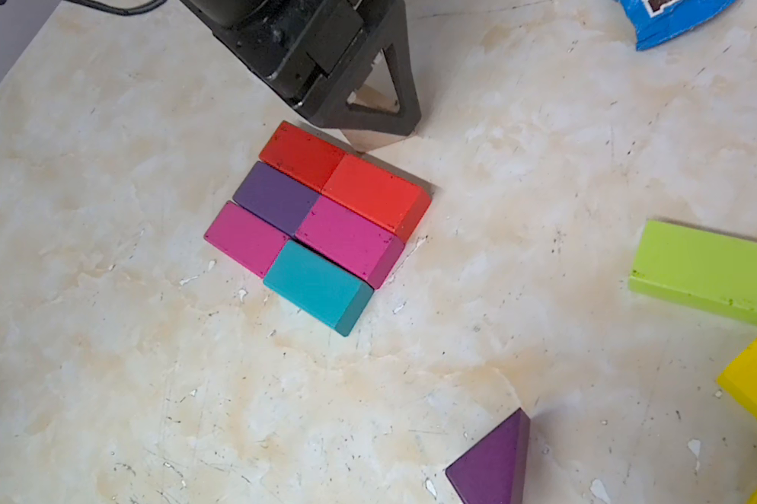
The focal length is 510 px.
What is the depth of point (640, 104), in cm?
27.7
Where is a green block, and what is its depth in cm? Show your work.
Location: (701, 269)
Edge pixels: (700, 308), (718, 233)
Apparent size = √((718 - 700)² + (308 - 233)²) = 77 px
True size ≈ 3.3 cm
Distance = focal length · true size / apparent size = 510 · 3.3 / 77 = 21.9 cm
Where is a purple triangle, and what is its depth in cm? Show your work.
Location: (488, 472)
Edge pixels: (447, 478), (522, 487)
Apparent size = √((522 - 447)² + (487 - 478)²) = 76 px
True size ≈ 3.1 cm
Distance = focal length · true size / apparent size = 510 · 3.1 / 76 = 20.8 cm
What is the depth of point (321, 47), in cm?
22.0
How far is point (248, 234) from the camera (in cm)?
31.5
